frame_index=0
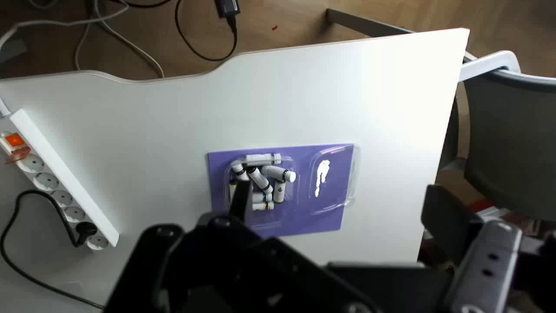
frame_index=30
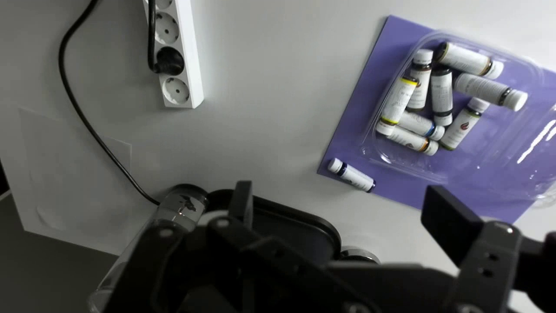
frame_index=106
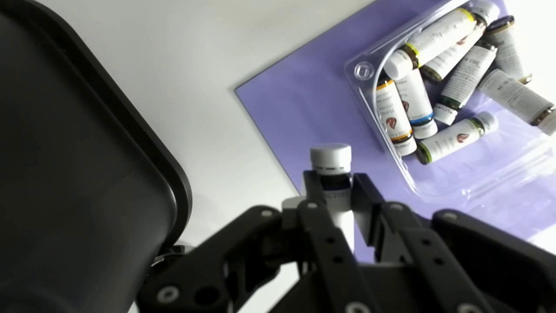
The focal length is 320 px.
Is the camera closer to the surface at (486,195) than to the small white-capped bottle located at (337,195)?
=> no
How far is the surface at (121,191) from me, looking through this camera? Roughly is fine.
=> 25 cm
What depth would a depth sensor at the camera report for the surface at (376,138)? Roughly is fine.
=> 32 cm
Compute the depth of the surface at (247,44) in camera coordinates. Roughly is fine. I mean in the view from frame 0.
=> 143 cm
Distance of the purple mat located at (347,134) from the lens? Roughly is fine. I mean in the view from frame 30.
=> 48 cm
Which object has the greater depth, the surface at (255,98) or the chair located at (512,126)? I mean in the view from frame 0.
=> the chair located at (512,126)
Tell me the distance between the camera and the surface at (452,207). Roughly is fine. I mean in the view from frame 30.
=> 13 cm
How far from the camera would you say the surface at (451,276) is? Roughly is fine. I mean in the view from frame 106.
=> 8 cm
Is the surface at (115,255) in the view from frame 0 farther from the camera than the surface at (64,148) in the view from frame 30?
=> yes
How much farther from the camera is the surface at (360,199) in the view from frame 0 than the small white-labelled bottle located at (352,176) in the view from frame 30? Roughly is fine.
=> 33 cm
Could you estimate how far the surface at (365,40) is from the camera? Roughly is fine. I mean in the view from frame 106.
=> 29 cm
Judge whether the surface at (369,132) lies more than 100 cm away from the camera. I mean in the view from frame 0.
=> no
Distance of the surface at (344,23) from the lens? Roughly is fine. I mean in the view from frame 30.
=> 41 cm
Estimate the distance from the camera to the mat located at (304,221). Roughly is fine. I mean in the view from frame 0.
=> 81 cm
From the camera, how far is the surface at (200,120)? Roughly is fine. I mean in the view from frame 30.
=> 52 cm
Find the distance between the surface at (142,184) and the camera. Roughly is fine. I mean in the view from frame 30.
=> 62 cm
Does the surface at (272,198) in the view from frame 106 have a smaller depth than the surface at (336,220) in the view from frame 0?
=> yes
